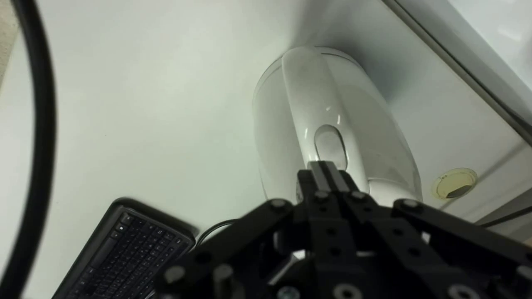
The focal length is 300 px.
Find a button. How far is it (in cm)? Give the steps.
Pixel: (331, 143)
Opposite edges: (316, 151), (344, 145)
Span in the image = sqrt((344 - 316)^2 + (151 - 145)^2) = 29 px
True span ≈ 1.7 cm
Depth = focal length * true span / span in the image = 300 * 1.7 / 29 = 17.6 cm
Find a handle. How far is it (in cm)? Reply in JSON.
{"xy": [312, 93], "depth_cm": 20.2}
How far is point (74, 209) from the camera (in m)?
0.516
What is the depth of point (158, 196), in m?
0.506
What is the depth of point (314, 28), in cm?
36.2
